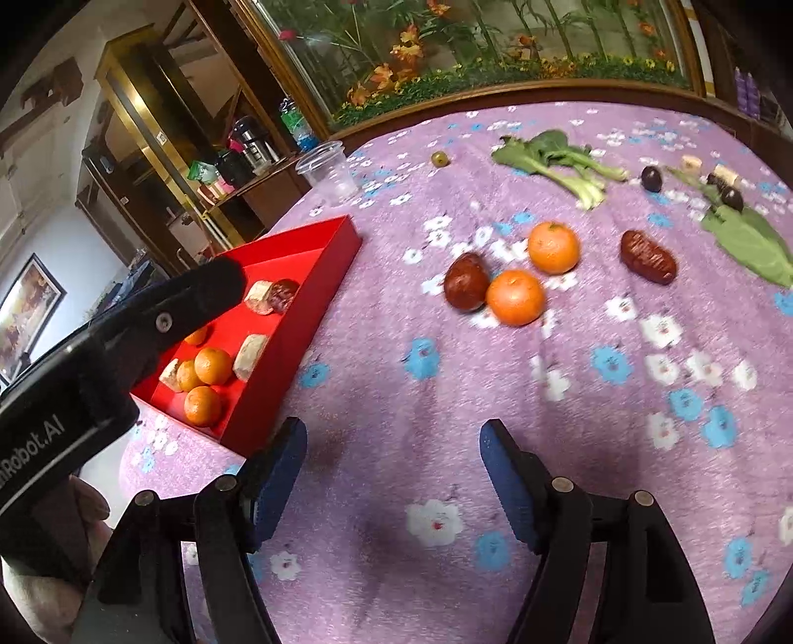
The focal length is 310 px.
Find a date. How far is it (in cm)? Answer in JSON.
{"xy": [465, 281], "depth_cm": 17.2}
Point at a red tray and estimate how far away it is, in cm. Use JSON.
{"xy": [317, 278], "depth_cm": 24.3}
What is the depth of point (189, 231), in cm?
361.3
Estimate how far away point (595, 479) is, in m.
0.100
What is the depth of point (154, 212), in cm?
258.0
